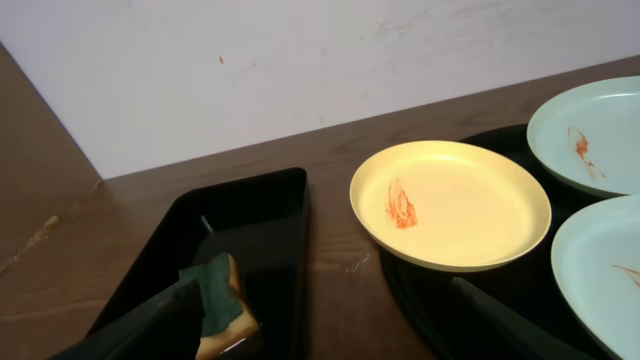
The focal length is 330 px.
Is the yellow plate located at (450, 206) less than 20 centimeters from the camera? Return a boolean.
false
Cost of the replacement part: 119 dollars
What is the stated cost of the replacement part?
The stated cost of the replacement part is 119 dollars.
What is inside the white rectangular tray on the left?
The rectangular tray on the left is black rather than white, and it holds a green and tan sponge-like item.
I want the one farther from the camera, the sponge located at (221, 295) or pixel (50, 91). Tell me briefly.
It would be pixel (50, 91).
Report the depth value at pixel (344, 207). Tell me briefly.
That's 40.5 centimeters.
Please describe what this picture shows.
The picture shows a wooden surface against a pale wall, holding several plates with reddish smears above a round black object and a black tray containing a green and tan sponge-like item.
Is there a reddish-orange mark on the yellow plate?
Yes, there is a reddish-orange mark on the yellow plate.
